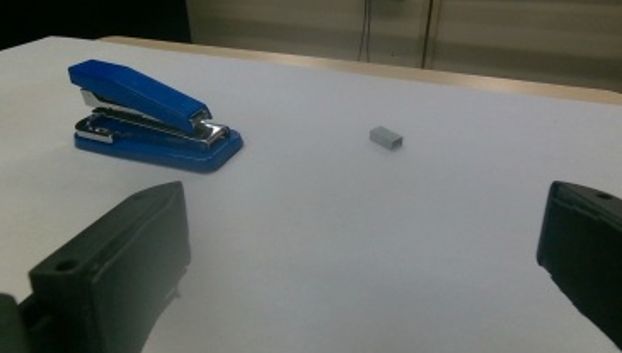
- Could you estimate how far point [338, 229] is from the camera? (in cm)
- About 21.1 centimetres from the camera.
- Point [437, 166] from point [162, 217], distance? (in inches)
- Estimated: 8.5 inches.
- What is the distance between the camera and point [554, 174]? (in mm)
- About 242 millimetres from the camera.
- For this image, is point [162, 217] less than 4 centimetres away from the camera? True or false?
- False
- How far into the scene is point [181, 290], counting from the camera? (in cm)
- It's roughly 18.3 centimetres from the lens.
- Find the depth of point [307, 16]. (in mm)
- Close to 1479 millimetres.
